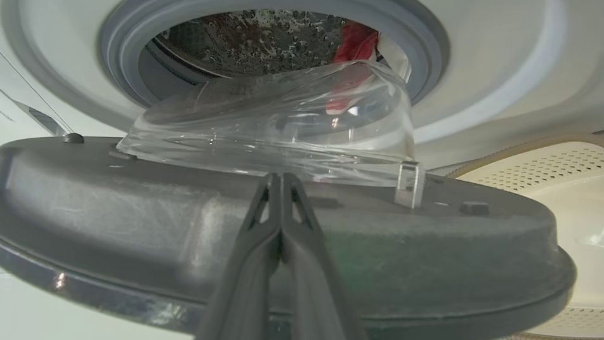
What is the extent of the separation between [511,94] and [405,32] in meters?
0.127

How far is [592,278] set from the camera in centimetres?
41.9

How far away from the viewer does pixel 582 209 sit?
1.324ft

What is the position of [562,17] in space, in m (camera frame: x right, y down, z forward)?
(0.142, -0.083, 0.183)

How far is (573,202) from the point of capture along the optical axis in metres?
0.399

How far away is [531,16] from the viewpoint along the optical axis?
0.188 metres

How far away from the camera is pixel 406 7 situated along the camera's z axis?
19.0cm

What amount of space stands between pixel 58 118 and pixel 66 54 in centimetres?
12.7

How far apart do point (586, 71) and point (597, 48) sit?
0.029 meters

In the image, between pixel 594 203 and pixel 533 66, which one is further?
pixel 594 203

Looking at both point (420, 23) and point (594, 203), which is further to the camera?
point (594, 203)

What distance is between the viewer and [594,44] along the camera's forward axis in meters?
0.198

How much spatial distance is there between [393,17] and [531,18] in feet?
0.252

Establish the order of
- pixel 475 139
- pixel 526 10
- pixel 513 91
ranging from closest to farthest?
pixel 526 10, pixel 513 91, pixel 475 139

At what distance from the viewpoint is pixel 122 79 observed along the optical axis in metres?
0.239

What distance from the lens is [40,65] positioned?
8.89 inches

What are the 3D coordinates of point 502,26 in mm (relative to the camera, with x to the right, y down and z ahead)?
(119, -86, 199)
